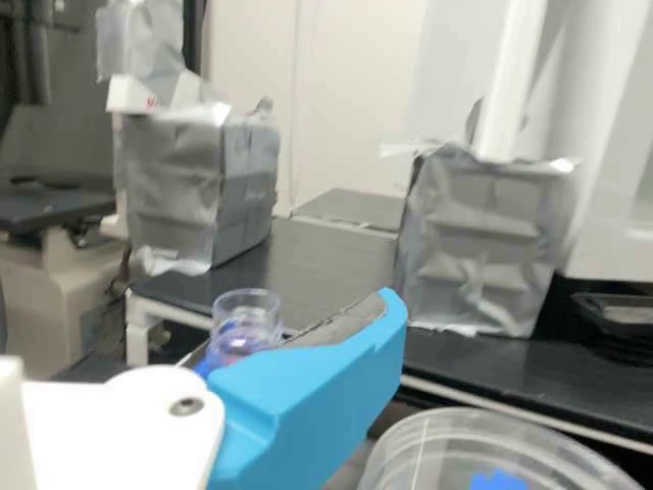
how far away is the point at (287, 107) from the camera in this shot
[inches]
46in.
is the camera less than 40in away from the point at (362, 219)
Yep.
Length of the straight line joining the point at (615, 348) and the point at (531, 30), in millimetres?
208mm.
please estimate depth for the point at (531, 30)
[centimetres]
26cm.
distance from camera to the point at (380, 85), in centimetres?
107cm.
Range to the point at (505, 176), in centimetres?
27cm.
